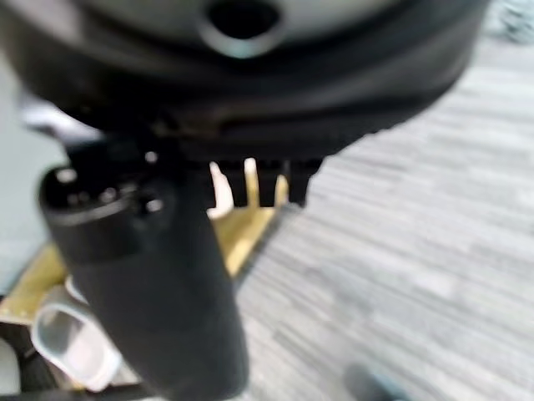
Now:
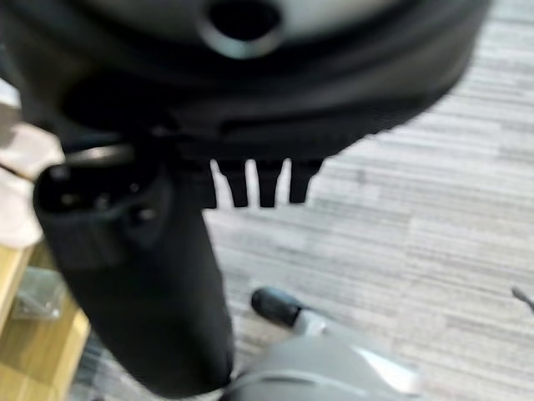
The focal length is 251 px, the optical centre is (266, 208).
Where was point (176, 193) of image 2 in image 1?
on the gripper
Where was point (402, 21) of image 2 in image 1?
on the gripper
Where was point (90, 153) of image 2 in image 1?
moved
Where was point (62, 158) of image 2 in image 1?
on the gripper
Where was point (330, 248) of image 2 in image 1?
[487, 306]
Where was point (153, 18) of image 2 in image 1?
on the gripper
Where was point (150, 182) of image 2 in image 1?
on the gripper
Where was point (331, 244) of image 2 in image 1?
[489, 301]
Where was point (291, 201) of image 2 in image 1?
on the gripper
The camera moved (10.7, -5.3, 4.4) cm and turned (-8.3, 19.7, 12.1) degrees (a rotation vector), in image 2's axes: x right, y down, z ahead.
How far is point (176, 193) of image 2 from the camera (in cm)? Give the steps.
In image 1: it moves with the camera, so can't triangulate
Estimated depth: about 7.8 cm
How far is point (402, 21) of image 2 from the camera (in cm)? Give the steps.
In image 1: it moves with the camera, so can't triangulate
Estimated depth: about 4.4 cm
